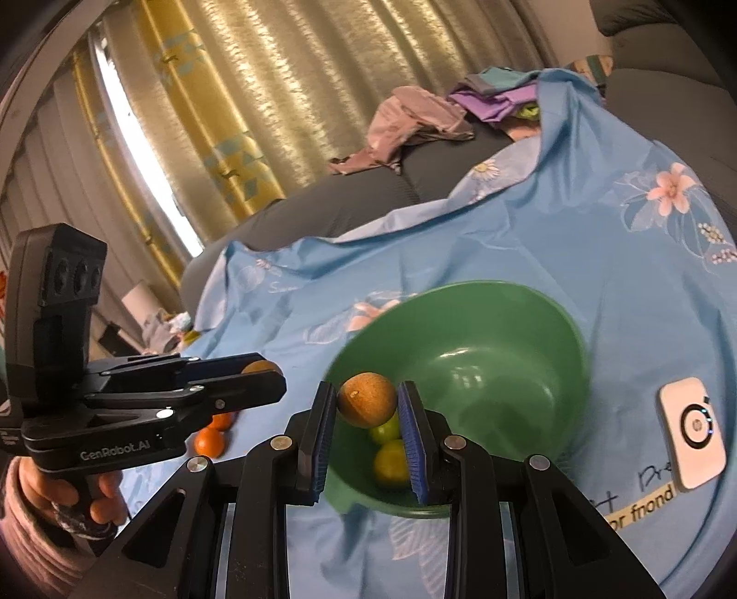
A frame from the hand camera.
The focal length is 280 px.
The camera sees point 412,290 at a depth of 419 mm.
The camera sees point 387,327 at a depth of 276 mm.
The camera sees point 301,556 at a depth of 170 mm.
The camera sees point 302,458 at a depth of 72 mm.
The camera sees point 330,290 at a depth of 565 mm.
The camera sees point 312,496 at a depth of 64 mm.
